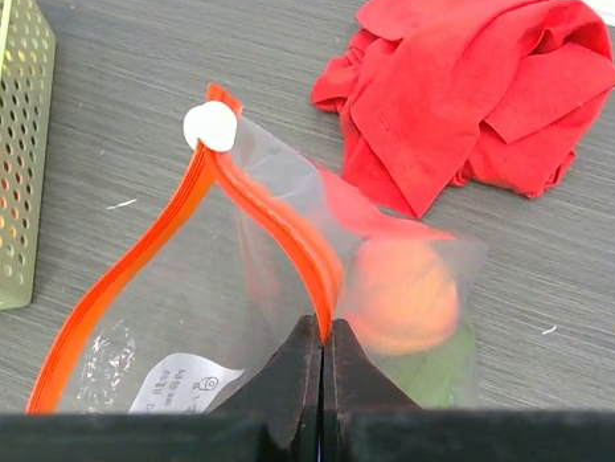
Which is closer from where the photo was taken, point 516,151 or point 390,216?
point 516,151

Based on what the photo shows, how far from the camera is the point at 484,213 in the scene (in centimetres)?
40.4

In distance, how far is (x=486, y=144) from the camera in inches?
14.85

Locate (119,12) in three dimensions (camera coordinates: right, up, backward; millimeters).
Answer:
(-180, 209, -520)

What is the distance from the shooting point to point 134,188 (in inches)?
17.01

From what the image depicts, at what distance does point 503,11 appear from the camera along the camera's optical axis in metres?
0.348

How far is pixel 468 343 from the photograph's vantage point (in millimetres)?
358

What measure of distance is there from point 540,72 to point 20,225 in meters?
0.386

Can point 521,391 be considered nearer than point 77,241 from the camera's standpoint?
Yes

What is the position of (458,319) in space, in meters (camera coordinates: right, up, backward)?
(0.107, -0.063, -0.361)

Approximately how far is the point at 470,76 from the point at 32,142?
13.46 inches

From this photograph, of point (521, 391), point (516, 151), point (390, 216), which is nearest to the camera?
point (521, 391)

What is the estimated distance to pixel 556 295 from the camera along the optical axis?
37.2 cm

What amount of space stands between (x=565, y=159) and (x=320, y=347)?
1.155ft

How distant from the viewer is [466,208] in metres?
0.407

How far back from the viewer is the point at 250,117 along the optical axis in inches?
18.01

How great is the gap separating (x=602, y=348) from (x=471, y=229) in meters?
0.126

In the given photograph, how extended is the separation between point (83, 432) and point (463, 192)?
406mm

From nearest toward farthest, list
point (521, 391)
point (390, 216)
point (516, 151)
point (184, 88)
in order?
point (521, 391), point (516, 151), point (390, 216), point (184, 88)

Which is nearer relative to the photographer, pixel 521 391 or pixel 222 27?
pixel 521 391

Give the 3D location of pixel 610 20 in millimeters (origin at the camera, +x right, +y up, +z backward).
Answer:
(284, 197, -484)

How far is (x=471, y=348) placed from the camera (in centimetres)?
35.8

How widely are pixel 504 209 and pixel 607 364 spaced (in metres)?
0.135
